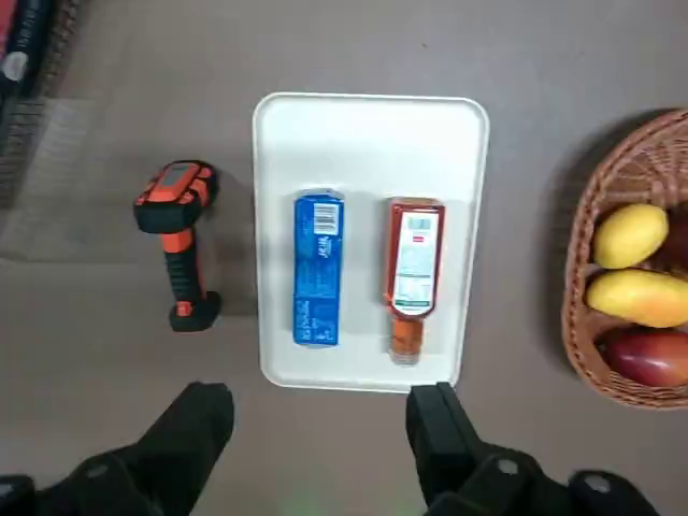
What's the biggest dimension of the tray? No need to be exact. ~382 mm
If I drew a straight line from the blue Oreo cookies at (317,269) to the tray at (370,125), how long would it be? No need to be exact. ~175 mm
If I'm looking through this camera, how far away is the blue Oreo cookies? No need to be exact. ~469 mm
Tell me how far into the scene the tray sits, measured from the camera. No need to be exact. ~474 mm
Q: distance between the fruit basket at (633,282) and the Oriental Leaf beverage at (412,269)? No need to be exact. ~249 mm
